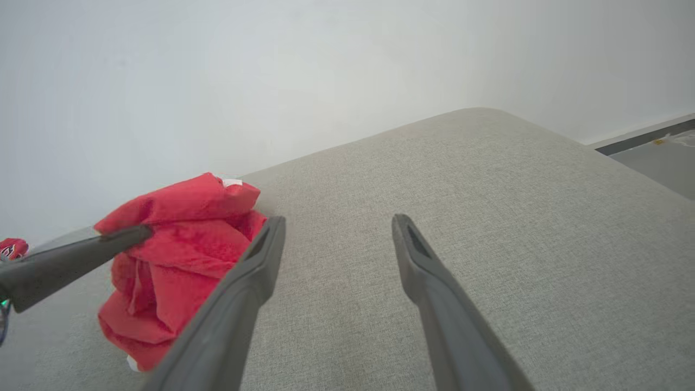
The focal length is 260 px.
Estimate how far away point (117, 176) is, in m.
0.654
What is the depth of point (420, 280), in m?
0.081
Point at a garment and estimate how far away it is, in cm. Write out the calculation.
Position in the image: (203, 221)
Endpoints: (101, 326), (217, 177)
Size in pixels = sqrt((217 - 101)^2 + (326 - 177)^2) = 189 px
Actual size: about 16.5 cm
Distance = focal length * actual size / size in pixels = 260 * 16.5 / 189 = 22.7 cm
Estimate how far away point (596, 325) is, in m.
0.176
